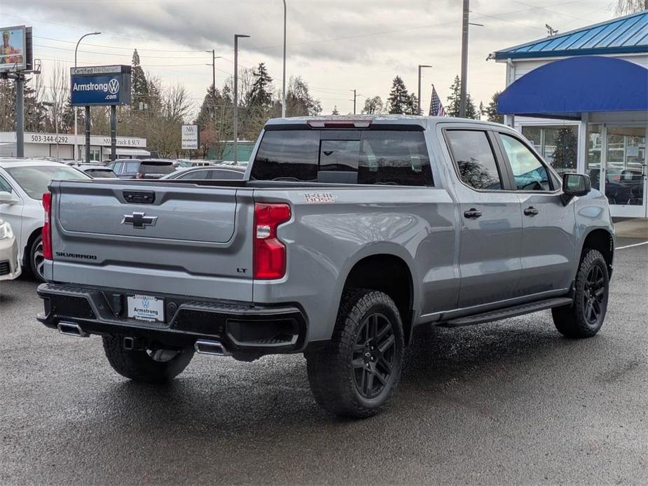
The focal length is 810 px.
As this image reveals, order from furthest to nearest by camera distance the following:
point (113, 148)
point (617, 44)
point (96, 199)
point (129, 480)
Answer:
point (113, 148)
point (617, 44)
point (96, 199)
point (129, 480)

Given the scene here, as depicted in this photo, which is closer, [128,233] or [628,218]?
[128,233]

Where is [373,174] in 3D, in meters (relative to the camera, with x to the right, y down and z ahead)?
(0.37, -0.52, 6.09)

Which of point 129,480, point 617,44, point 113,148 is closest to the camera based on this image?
point 129,480

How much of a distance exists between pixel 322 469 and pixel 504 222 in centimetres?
281

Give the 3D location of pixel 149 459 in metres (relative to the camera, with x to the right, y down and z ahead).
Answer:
(-0.97, 1.20, 4.48)

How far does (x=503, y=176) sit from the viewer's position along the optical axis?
259 inches

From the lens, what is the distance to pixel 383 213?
16.9 ft

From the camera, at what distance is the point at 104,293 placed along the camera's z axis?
4906mm

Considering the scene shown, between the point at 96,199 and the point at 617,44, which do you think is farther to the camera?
the point at 617,44

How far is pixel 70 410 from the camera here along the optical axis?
536cm

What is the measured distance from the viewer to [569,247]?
7211mm

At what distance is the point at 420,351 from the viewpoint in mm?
7172

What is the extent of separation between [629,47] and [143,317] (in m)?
18.7

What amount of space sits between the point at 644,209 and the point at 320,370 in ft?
62.0

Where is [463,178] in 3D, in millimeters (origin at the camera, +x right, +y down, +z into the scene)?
(1050, -483, 6062)

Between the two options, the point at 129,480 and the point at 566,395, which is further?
the point at 566,395

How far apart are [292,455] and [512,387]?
214 cm

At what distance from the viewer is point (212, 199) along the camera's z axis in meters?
4.49

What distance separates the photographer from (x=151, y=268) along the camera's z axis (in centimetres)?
475

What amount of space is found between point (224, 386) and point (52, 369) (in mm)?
1487

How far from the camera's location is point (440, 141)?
5957mm

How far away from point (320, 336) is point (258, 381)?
156cm
